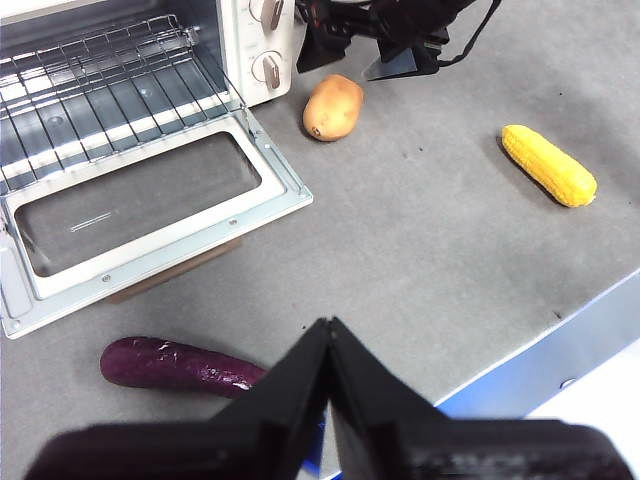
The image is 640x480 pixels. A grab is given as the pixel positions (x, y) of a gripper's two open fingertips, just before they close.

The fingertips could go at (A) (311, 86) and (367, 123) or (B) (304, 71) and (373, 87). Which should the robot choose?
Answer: A

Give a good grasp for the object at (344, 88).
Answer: [[297, 106], [367, 118]]

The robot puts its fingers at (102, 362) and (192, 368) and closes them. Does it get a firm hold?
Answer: No

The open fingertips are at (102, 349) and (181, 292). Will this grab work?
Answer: No

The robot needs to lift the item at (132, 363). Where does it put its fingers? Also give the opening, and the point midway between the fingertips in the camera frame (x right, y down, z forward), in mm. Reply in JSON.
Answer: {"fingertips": [[175, 404], [191, 335]], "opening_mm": 61, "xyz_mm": [-130, 116, 412]}

